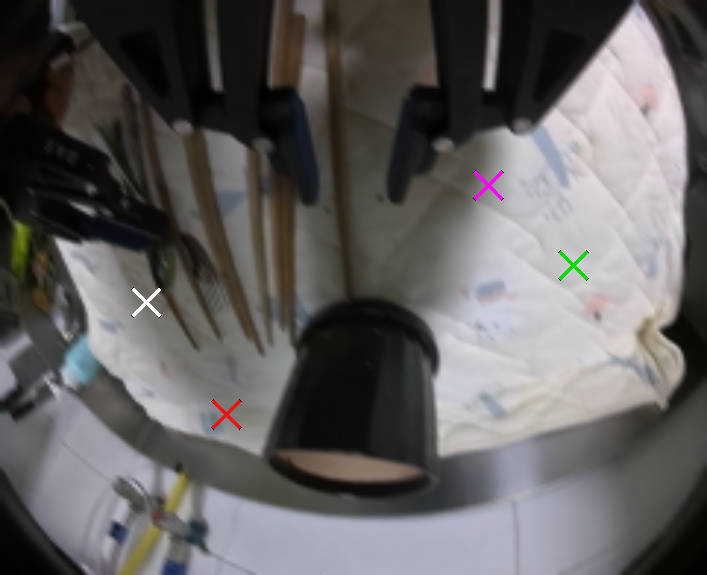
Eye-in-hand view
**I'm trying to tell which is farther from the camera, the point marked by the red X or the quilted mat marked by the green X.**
the point marked by the red X

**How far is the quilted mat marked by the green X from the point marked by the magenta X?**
approximately 96 mm

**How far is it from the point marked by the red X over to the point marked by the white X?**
approximately 181 mm

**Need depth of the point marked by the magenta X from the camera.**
approximately 139 mm

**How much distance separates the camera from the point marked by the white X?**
approximately 230 mm

